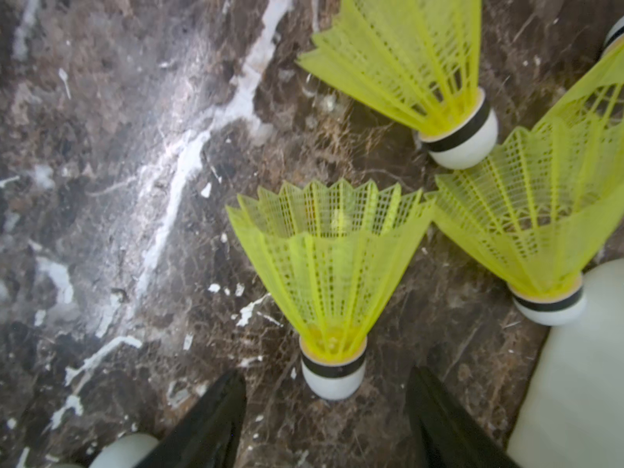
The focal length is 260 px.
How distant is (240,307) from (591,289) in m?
0.161

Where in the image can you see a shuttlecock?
(332, 283)

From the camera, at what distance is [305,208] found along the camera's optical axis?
0.116m

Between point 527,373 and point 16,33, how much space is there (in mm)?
264

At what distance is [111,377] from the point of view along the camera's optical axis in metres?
0.114

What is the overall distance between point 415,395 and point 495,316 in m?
0.071

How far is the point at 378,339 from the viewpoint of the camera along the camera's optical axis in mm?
124

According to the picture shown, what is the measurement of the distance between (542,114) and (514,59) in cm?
2.9

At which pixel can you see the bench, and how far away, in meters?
(116, 202), 0.110 meters

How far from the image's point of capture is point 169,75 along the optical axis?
0.108 m

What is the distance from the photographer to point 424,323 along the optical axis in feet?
0.410

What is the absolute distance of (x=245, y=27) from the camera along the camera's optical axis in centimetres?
10.9

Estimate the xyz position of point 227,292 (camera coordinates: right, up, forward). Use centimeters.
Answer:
(-3.6, -2.4, 11.6)

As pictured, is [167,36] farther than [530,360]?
No

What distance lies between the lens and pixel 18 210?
0.351ft

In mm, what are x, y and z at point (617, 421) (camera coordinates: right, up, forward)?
(112, -64, 90)

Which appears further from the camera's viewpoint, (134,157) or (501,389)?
(501,389)

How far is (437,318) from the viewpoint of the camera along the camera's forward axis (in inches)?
4.94

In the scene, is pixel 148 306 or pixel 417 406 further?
pixel 148 306
